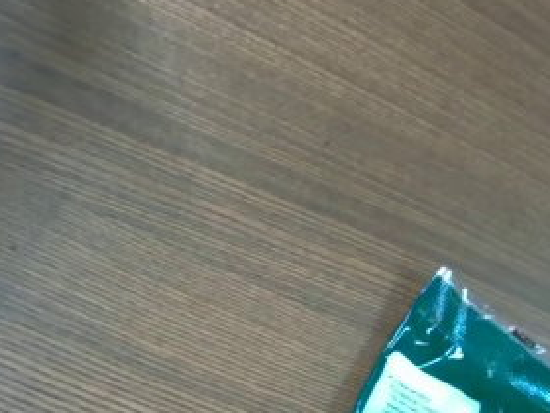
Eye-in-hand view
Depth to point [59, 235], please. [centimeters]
26.3
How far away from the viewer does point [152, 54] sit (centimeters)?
28.7
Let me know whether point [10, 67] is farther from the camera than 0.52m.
no
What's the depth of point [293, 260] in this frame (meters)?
0.288
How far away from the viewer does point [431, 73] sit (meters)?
0.326
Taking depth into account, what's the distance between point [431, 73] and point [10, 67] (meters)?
0.195
